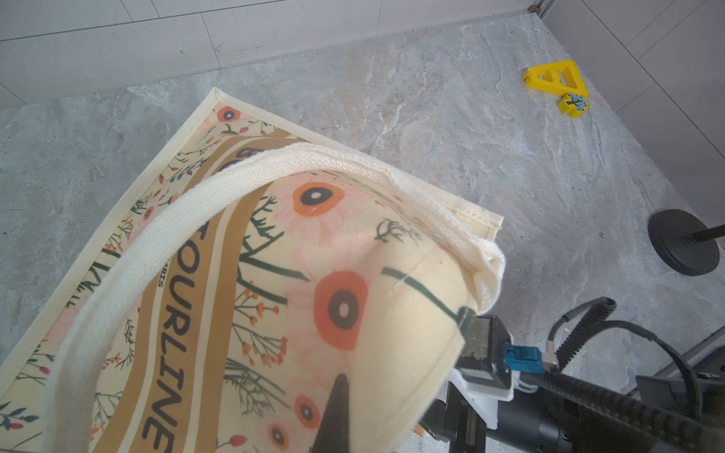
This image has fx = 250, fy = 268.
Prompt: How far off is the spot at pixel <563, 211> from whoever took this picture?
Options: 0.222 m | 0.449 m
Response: 0.449 m

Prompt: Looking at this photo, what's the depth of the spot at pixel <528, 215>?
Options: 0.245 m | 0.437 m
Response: 0.437 m

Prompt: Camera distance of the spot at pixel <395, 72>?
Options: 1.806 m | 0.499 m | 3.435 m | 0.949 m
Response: 0.499 m

